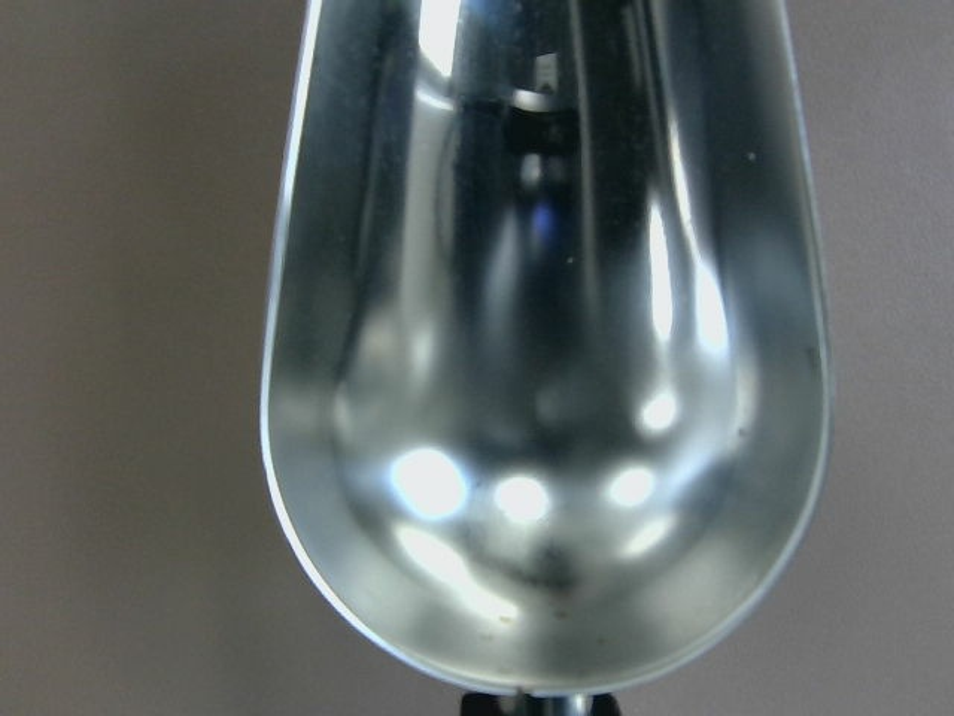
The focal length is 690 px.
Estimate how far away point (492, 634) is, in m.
0.148
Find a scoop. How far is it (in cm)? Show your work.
Location: (544, 384)
Endpoints: (266, 357), (826, 357)
Apparent size = 826 - 266 = 560 px
Physical size ≈ 14.0 cm
Distance = focal length · physical size / apparent size = 690 · 14.0 / 560 = 17.2 cm
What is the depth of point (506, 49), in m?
0.157
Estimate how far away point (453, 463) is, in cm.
17.8
